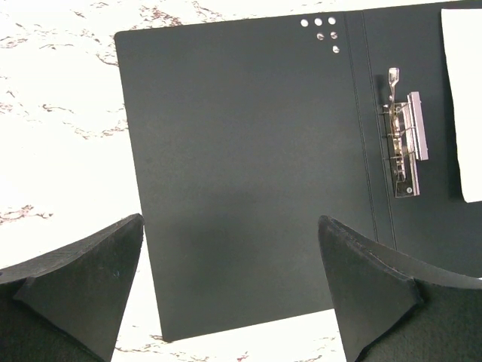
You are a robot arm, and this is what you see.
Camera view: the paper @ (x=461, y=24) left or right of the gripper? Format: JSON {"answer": "right"}
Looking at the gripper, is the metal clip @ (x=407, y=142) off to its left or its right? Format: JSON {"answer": "right"}
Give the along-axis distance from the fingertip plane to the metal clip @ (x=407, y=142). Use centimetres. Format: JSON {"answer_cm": 15.0}
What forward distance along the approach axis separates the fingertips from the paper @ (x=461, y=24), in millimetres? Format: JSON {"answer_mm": 259}
